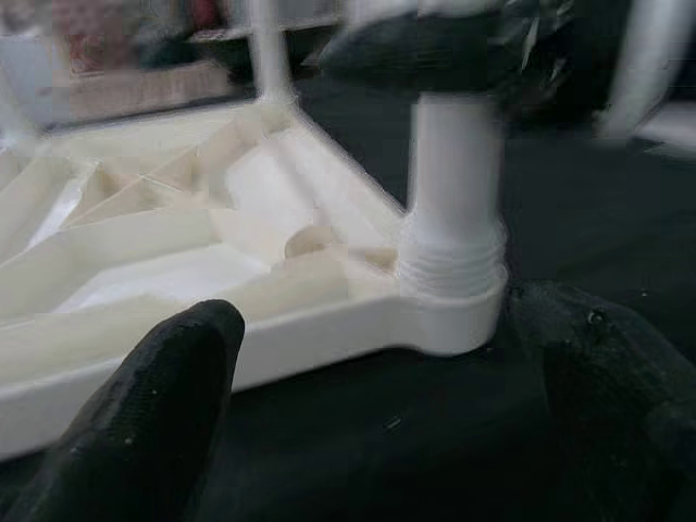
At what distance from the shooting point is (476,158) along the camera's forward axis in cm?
17.6

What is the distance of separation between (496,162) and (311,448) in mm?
139

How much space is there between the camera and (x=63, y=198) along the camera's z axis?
0.42 m

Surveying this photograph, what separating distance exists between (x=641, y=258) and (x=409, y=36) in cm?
20.9

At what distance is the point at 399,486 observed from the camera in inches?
7.28

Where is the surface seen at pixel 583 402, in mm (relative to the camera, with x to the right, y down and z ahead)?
(38, 24, 74)

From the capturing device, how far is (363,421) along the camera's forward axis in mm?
190

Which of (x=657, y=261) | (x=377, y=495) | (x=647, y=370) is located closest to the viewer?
(x=647, y=370)

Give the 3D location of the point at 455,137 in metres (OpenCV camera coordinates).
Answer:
(0.039, -0.046, 0.170)

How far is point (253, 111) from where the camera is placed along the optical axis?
0.55 metres

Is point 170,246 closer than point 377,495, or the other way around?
point 377,495

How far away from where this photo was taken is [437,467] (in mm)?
188

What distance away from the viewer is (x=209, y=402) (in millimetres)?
80

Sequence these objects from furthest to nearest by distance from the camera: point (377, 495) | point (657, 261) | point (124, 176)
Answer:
point (124, 176) > point (657, 261) > point (377, 495)

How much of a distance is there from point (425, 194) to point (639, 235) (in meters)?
0.18

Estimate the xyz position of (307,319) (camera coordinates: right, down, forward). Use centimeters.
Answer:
(-2.1, 2.8, 20.8)

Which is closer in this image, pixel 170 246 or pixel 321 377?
pixel 321 377

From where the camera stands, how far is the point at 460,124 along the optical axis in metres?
0.17

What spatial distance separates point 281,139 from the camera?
1.603ft

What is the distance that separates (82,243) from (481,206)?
26.2cm

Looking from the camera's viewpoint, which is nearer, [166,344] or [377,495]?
[166,344]

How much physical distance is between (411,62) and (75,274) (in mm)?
259

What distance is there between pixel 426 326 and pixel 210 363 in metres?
0.15
